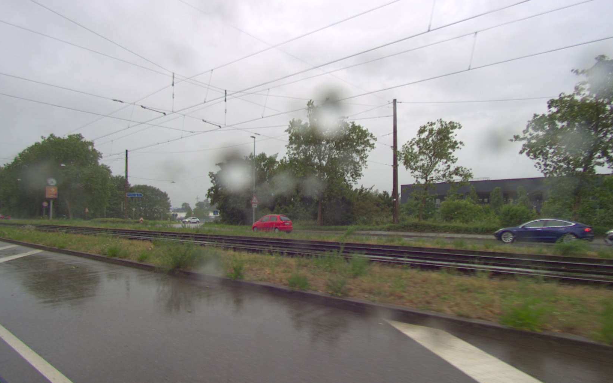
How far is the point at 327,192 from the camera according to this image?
3655 centimetres

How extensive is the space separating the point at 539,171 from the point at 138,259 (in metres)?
25.5

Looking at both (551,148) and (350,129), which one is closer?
(551,148)

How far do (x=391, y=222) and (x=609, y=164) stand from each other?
16.0 metres

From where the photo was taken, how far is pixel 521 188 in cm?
8084

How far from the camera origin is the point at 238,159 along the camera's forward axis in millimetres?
61589

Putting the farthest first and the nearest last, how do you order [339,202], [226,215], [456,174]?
[226,215], [339,202], [456,174]

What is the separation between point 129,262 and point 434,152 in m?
25.8

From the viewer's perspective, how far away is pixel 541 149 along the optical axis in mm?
24597

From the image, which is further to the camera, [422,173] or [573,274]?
[422,173]

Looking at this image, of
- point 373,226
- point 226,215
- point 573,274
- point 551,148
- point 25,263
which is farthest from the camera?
point 226,215

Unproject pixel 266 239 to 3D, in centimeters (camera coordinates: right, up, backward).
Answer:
(-209, -241, -1933)

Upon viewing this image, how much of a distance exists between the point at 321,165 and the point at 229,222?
28.3m

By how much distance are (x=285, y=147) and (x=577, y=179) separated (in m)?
25.3

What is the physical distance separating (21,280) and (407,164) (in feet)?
86.8

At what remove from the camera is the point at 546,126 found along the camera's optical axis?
1023 inches

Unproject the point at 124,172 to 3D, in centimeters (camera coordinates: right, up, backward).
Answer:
(-2959, 300, -6080)

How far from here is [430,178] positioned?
29.8 meters

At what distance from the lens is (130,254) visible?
1090 centimetres

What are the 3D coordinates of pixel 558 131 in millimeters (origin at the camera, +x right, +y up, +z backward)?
(17820, 4127, -27029)

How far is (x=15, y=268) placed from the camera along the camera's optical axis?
33.5ft

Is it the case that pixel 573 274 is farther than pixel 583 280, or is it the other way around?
pixel 573 274

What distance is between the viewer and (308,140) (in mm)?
36349
